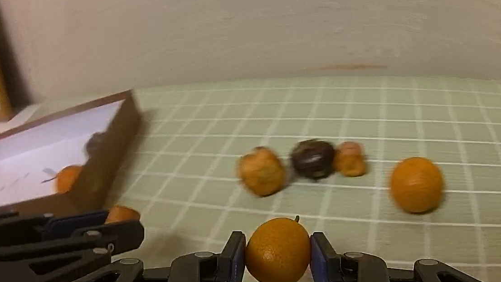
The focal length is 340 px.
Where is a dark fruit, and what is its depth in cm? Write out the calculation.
Location: (312, 157)
Edges: (290, 158), (333, 160)
Size in pixels = sqrt((333 - 290)^2 + (160 - 158)^2) = 43 px
Real size: about 3.4 cm
Distance = focal length * real size / size in pixels = 340 * 3.4 / 43 = 26.9 cm
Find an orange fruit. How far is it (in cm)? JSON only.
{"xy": [415, 182], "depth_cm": 21.1}
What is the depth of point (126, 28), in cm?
49.1
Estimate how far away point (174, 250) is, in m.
0.233
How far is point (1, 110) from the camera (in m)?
0.589
